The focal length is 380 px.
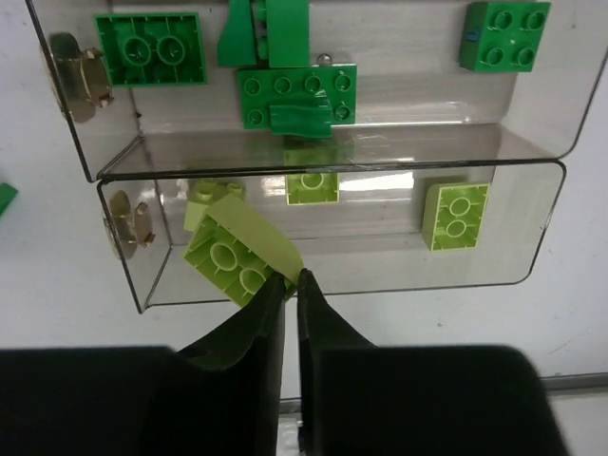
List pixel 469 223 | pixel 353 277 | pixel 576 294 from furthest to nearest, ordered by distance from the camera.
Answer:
pixel 576 294, pixel 353 277, pixel 469 223

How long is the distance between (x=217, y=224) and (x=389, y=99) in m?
0.130

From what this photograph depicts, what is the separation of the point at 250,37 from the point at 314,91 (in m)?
0.041

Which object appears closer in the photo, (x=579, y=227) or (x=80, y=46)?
(x=80, y=46)

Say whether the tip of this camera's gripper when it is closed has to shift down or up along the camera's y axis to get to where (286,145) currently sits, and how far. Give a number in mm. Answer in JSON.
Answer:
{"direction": "up", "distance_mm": 66}

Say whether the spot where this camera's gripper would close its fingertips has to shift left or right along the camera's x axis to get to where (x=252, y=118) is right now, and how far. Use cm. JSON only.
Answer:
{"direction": "left", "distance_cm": 2.4}

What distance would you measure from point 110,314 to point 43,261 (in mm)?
62

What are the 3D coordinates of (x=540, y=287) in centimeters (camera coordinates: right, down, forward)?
(19.4, 4.7, 30.8)

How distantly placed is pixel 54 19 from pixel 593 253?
1.225 ft

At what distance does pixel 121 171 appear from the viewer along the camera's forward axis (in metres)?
0.174

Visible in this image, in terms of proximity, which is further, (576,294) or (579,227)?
(576,294)

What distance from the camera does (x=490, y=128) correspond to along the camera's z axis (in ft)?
0.758

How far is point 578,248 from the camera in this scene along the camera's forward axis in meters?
0.290

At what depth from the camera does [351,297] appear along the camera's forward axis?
0.299 metres

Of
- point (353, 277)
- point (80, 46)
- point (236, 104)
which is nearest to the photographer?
point (80, 46)

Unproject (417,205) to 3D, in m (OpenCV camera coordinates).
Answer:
(0.077, -0.017, 0.258)

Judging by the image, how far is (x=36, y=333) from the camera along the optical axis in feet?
0.968

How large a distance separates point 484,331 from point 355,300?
0.415 ft

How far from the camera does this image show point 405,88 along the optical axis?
21.7cm

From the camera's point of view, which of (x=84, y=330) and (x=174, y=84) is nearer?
(x=174, y=84)

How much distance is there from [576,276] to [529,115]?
15.6 centimetres

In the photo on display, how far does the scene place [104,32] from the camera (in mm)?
171

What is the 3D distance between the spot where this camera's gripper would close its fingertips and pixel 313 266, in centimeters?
13.2

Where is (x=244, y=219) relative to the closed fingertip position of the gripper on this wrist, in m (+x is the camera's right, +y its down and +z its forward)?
(-0.020, -0.024, 0.003)

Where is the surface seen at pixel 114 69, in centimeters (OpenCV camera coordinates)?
(-9.1, -7.7, 17.8)

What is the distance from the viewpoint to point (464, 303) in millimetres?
311

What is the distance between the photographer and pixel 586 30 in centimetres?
20.8
